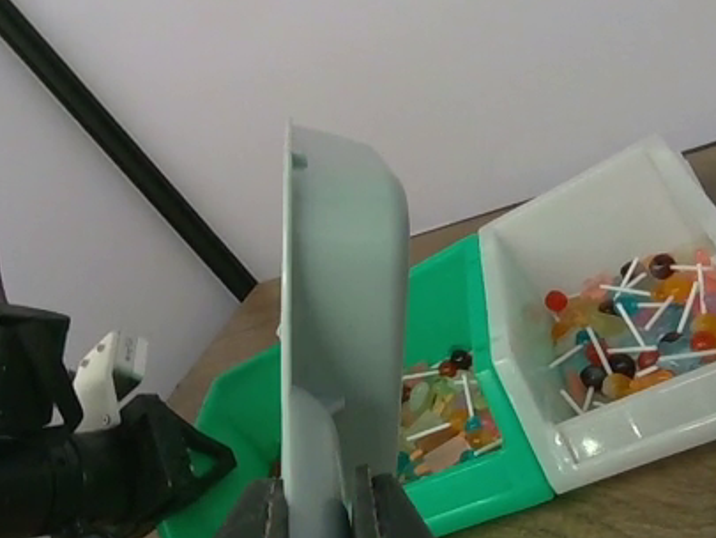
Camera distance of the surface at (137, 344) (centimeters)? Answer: 47.3cm
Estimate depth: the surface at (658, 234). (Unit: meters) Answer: 0.427m
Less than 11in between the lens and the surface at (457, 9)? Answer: no
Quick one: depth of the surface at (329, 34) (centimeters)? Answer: 64.5cm
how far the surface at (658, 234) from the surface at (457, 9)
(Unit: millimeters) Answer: 262mm
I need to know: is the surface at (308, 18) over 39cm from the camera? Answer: yes
